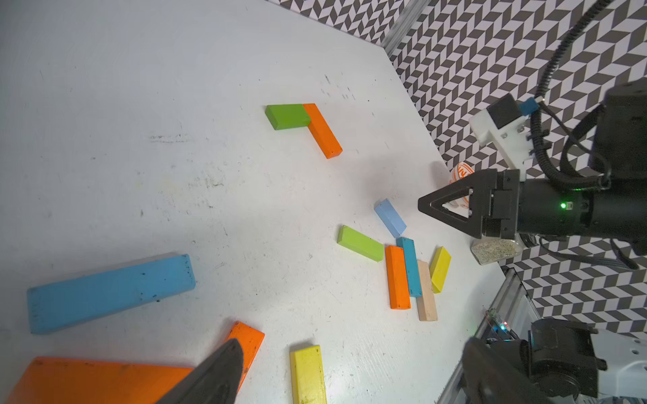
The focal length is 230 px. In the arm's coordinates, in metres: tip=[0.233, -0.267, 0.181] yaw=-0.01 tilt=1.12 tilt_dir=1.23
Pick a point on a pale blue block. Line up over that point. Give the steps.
Pale blue block: pixel (390, 217)
Going straight down, the gripper lands at: (246, 354)
Error right in the image: about 0.195 m
Error up in the image: about 0.193 m
Image right, in the arm's axes = (cos(yaw), sin(yaw)) = (cos(-0.01), sin(-0.01)) = (1.000, -0.010)
Image up, in the arm's axes = (-sin(yaw), cos(yaw)) = (0.010, 1.000)
Move = error right * image right + error up * image up = 0.195 * (1.000, -0.010) + 0.193 * (0.010, 1.000) = (0.197, 0.191) m
New position = tip + move = (0.233, -0.267) + (0.197, 0.191) = (0.430, -0.076) m
Length of the move = sqrt(0.197^2 + 0.191^2) = 0.274 m
Already lined up (within 0.02 m)? 0.274 >= 0.02, so no
